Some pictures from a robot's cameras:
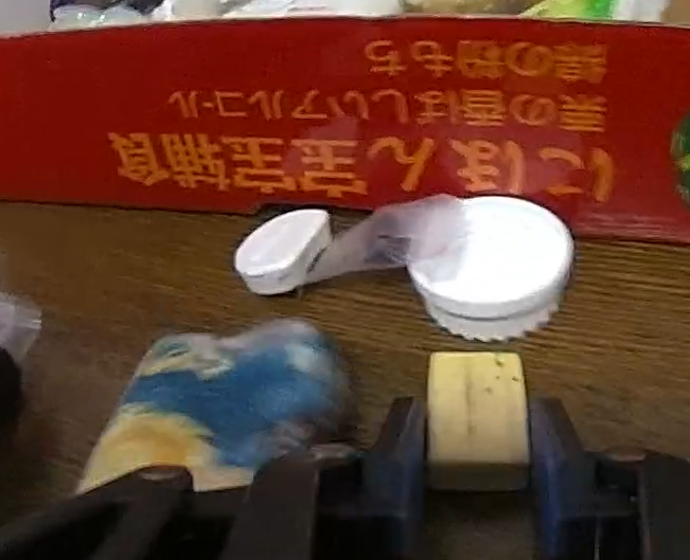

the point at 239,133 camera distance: 22.4 cm
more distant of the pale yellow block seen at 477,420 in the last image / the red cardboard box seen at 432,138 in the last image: The red cardboard box
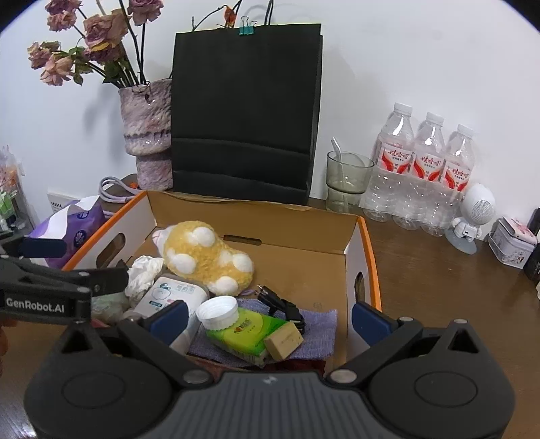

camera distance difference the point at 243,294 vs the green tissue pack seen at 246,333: 7.8 cm
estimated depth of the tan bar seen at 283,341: 19.3 cm
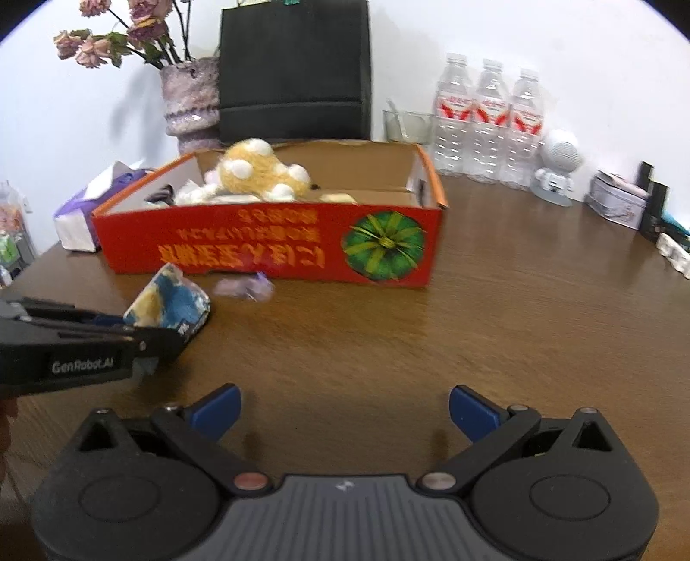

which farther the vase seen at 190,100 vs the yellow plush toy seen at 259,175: The vase
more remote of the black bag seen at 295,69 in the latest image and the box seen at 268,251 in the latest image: The black bag
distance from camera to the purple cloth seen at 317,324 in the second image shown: 25.2 cm
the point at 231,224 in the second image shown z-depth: 36.3 cm
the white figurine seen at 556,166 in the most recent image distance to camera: 42.0 cm
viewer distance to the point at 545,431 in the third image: 7.4 cm
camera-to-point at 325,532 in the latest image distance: 4.3 cm
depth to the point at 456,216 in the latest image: 36.6 cm
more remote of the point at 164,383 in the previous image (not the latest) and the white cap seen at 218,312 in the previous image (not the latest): The white cap seen at 218,312 in the previous image (not the latest)
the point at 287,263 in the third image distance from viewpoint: 24.9 cm
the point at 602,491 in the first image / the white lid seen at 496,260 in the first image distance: 10.0 cm
